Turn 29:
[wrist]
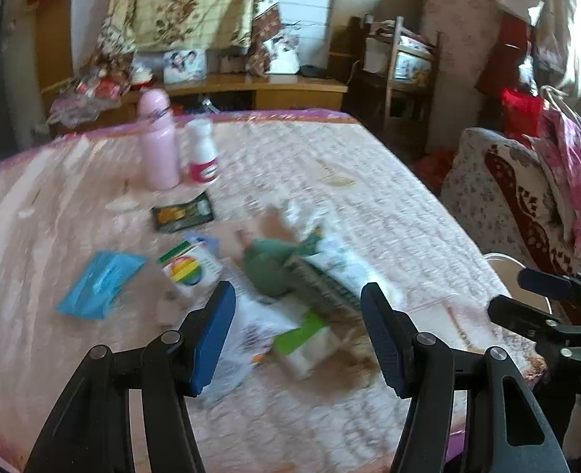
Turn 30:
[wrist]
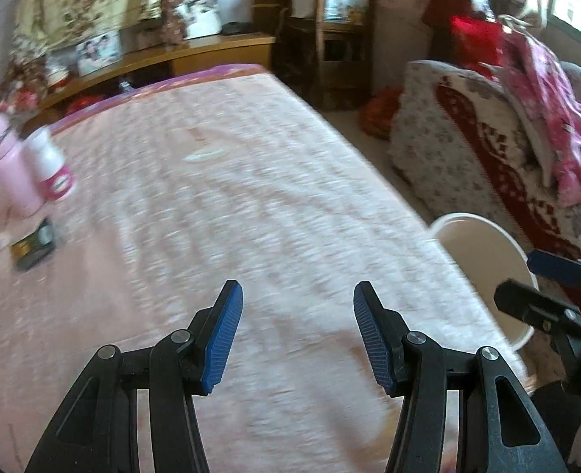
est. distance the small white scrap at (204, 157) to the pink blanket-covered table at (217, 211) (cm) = 11
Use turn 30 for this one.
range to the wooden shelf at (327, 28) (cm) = 101
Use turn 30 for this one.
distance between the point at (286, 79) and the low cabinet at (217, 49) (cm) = 56
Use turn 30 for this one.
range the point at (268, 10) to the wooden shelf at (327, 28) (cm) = 49
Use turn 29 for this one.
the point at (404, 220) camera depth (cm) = 40
